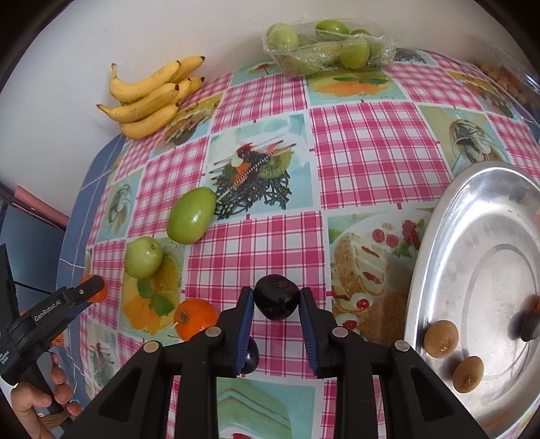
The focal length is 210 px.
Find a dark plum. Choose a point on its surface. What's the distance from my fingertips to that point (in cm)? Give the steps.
Where the fingertips would meet: at (275, 295), depth ≈ 12.9 cm
Dark plum: at (276, 301), depth ≈ 11.2 cm
Forward = object depth - fingertip depth = 11.2 - 12.9 = -1.7 cm
Right of the fingertips ≈ 0.0 cm
Down from the fingertips ≈ -0.2 cm
Straight-line distance = √(forward² + right² + down²) = √((-1.7)² + 0.0² + (-0.2)²) = 1.7 cm
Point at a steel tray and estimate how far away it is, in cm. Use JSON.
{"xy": [439, 257], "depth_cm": 10.6}
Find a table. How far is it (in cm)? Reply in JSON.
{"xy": [371, 155], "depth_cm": 15.5}
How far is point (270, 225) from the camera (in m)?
0.17
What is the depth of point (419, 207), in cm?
13.0
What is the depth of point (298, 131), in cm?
18.9
